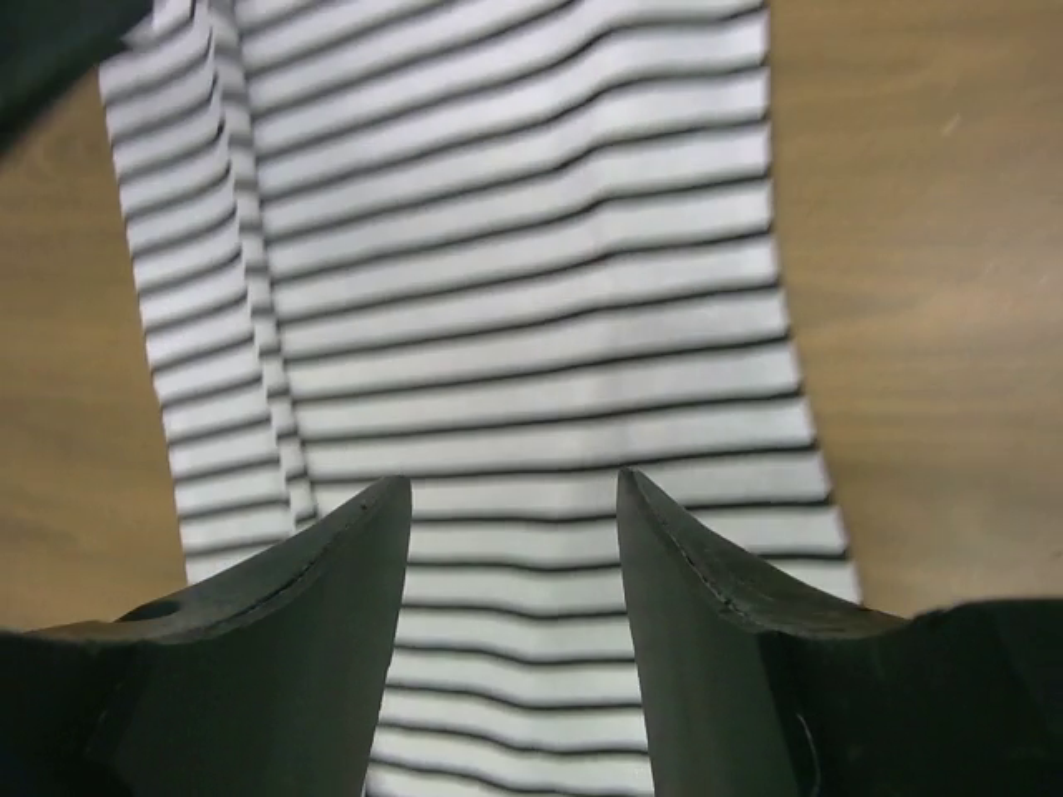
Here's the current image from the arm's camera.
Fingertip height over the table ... 101 mm.
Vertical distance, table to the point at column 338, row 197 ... 0 mm.
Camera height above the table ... 235 mm.
